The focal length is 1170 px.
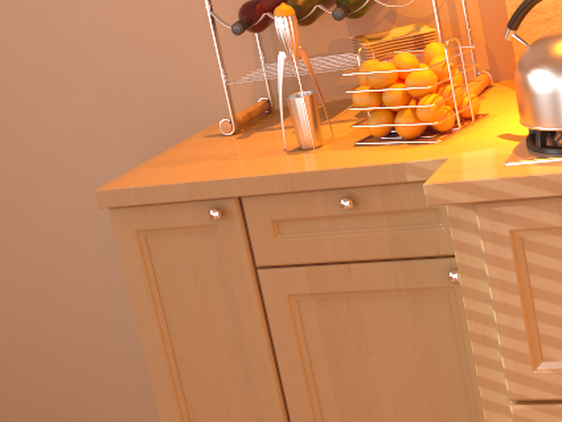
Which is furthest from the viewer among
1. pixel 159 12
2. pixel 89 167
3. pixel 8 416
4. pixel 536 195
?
pixel 8 416

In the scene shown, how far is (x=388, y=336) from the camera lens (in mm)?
2200

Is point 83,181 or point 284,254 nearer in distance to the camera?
point 284,254

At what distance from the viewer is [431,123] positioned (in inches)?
83.0

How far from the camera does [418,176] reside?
2034 mm

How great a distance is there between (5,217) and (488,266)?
5.71ft

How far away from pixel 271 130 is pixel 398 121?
0.45 metres

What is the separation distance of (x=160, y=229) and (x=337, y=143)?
0.38 meters

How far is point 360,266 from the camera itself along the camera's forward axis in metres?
2.16

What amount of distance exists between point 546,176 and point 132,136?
1.46 metres

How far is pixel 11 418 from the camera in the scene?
349cm

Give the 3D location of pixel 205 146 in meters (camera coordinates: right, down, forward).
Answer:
(-0.16, -0.14, 2.52)

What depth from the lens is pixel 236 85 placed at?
2834mm

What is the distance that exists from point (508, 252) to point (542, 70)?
295mm

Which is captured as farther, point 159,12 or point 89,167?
point 89,167

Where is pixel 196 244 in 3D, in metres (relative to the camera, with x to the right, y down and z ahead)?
(-0.16, 0.06, 2.31)

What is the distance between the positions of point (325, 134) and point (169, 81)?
65 centimetres

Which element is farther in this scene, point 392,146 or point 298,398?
point 298,398

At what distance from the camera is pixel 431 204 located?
188 centimetres

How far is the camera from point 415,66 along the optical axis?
2.18 m

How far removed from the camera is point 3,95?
3.13 meters

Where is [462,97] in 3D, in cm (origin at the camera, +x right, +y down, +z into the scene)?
(34, -21, 218)

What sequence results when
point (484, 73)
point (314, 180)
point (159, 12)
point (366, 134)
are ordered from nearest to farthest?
point (314, 180) < point (366, 134) < point (484, 73) < point (159, 12)
